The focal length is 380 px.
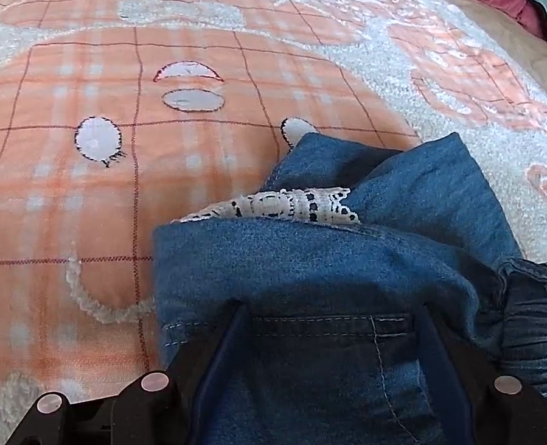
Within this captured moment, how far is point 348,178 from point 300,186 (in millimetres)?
24

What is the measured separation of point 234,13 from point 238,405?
0.292 metres

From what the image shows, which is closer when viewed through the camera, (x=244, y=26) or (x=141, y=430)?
(x=141, y=430)

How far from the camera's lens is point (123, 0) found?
25.2 centimetres

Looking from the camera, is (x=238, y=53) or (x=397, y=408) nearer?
(x=397, y=408)

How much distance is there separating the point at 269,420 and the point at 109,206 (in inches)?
4.31

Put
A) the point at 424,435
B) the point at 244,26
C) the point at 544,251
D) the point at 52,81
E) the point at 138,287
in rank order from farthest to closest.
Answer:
1. the point at 244,26
2. the point at 544,251
3. the point at 52,81
4. the point at 138,287
5. the point at 424,435

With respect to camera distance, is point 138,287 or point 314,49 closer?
point 138,287

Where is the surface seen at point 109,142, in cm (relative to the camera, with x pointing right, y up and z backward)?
(-8.3, 3.9, -17.2)

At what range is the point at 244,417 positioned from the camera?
0.309ft

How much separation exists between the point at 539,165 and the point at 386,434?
0.309 meters

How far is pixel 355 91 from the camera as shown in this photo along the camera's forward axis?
0.842ft

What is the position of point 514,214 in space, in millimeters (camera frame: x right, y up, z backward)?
(168, 6, -225)

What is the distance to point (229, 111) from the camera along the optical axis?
0.681ft

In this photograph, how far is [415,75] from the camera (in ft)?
0.991

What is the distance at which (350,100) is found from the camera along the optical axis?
248 mm

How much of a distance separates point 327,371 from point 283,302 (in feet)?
0.081

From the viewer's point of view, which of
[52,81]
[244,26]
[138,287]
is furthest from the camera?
[244,26]

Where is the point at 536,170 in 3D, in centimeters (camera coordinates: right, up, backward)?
(23.5, 4.8, -27.5)

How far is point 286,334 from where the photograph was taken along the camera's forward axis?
0.356 feet

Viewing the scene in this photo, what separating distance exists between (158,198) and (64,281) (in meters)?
0.057

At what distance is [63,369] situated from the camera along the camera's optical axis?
0.108 m

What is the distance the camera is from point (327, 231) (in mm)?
123
